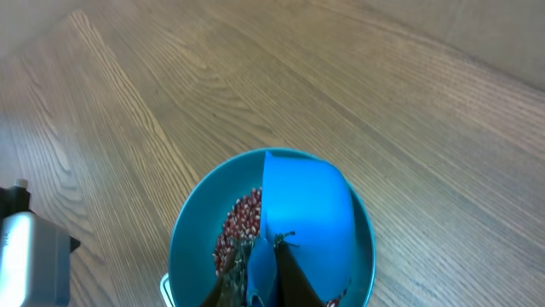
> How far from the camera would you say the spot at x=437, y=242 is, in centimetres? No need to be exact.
About 28 centimetres.
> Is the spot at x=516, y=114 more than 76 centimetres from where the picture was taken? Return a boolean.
false
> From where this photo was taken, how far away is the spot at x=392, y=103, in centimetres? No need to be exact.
It's 36 centimetres away.
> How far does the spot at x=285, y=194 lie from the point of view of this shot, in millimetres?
115 millimetres or so.
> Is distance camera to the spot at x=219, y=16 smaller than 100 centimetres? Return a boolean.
true
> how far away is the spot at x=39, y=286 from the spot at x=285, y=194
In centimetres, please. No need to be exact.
Just about 10 centimetres.
